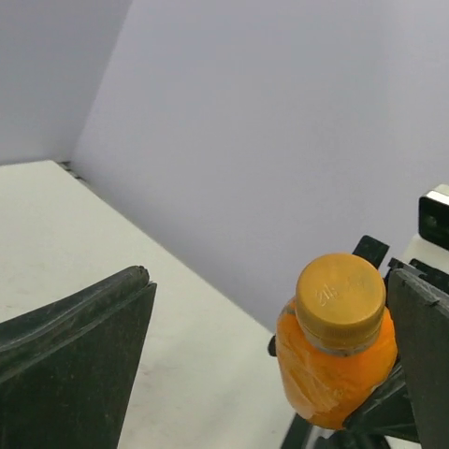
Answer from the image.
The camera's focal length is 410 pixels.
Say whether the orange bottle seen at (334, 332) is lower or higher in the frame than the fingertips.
The orange bottle seen at (334, 332) is lower in the frame.
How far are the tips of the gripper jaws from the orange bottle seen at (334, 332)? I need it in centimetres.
4.1 centimetres, roughly.
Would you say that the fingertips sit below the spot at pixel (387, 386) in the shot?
No.
